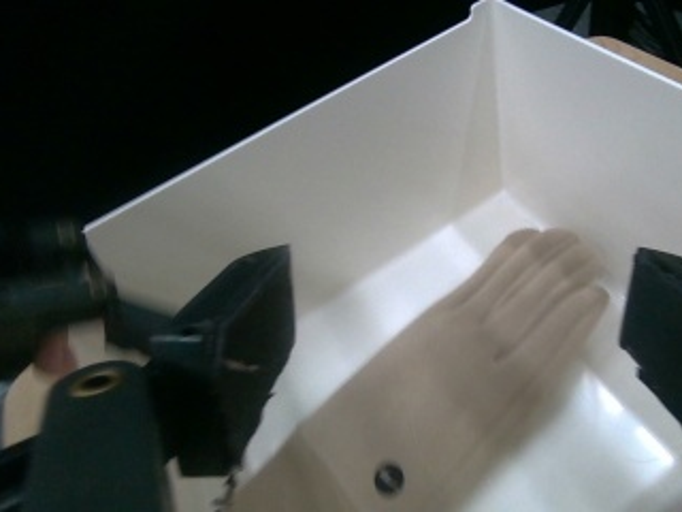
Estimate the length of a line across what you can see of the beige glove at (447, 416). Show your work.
Real size ≈ 7.8 cm
Opposite edges: (385, 349), (489, 461)
Size in the image = √((489 - 385)² + (461 - 349)²) = 153 px
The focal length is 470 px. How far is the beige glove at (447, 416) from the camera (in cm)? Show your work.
Distance = focal length · real size / size in the image = 470 · 7.8 / 153 = 24.0 cm
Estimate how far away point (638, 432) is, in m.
0.228
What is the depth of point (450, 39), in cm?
24.9
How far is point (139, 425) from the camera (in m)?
0.054
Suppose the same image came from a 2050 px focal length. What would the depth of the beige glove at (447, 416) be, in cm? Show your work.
Distance = focal length · real size / size in the image = 2050 · 7.8 / 153 = 104.5 cm
